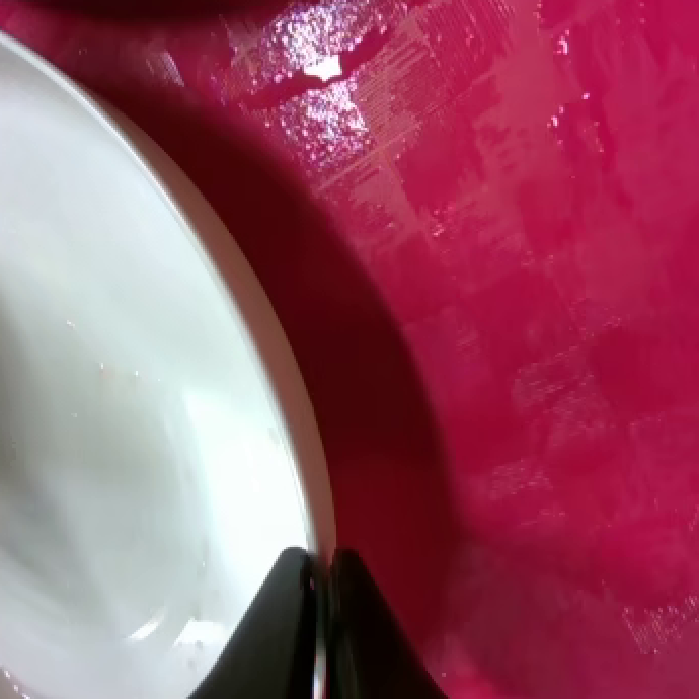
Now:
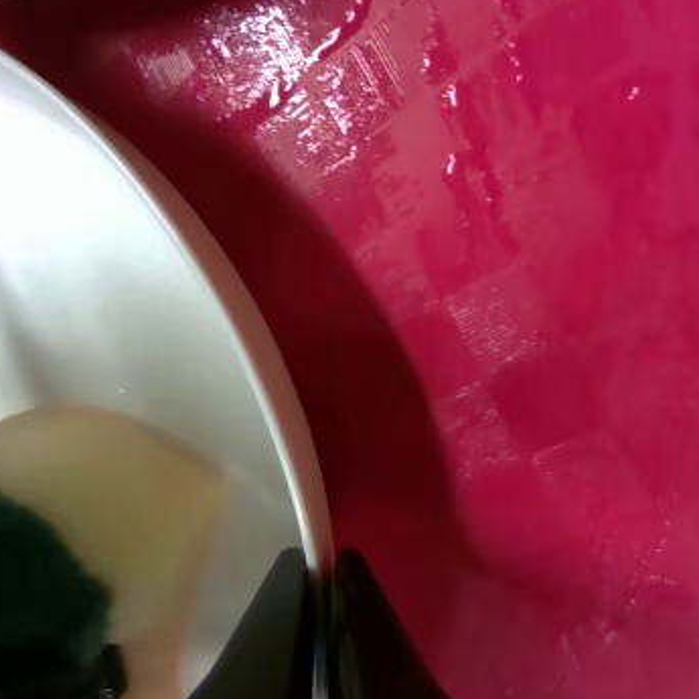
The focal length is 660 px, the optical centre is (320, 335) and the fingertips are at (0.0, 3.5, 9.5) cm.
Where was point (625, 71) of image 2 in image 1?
out of view
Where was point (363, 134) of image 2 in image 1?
[466, 81]
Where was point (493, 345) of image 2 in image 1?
[595, 307]
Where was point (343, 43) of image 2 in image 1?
out of view
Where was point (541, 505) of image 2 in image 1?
[635, 476]
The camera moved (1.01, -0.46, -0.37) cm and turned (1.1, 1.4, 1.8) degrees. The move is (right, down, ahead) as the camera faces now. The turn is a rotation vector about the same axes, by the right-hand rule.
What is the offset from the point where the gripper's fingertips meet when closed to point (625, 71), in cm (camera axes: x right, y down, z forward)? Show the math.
Match in image 1: out of view, so can't triangulate
Depth ≈ 7.6 cm
Right of the camera = (x - centre x) * depth / focal length = (625 - 320) * 7.6 / 660 = 3.5 cm
Down from the camera = (y - centre y) * depth / focal length = (71 - 335) * 7.6 / 660 = -3.0 cm
From the fingertips = (right, down, depth) - fingertips = (3.5, -3.0, 7.6) - (0.0, 3.5, 9.5) = (3.5, -6.5, -1.9) cm
Would closing now pinch that exact spot? no
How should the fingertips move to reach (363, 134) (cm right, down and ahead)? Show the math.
Match in image 1: (466, 81)
Lens distortion: small
With the camera's turn undone = (466, 81) rotated by (-1.1, -1.4, -1.8) degrees = (440, 93)
Parallax in x = 440 - 363 = 77 px
Pixels from centre = 440 - 320 = 120 px
Depth = (focal length * move right - pixels from centre * move ahead) / parallax = (660 * 1.01 - 120 * (-0.37)) / 77 = (666.6 - (-44.4)) / 77 = 711 / 77 = 9.2 cm
Right of the camera = (x - centre x) * depth / focal length = (363 - 320) * 9.2 / 660 = 0.6 cm
Down from the camera = (y - centre y) * depth / focal length = (134 - 335) * 9.2 / 660 = -2.8 cm
From the fingertips = (right, down, depth) - fingertips = (0.6, -2.8, 9.2) - (0.0, 3.5, 9.5) = (0.6, -6.3, -0.3) cm
Would closing now pinch that exact spot? no
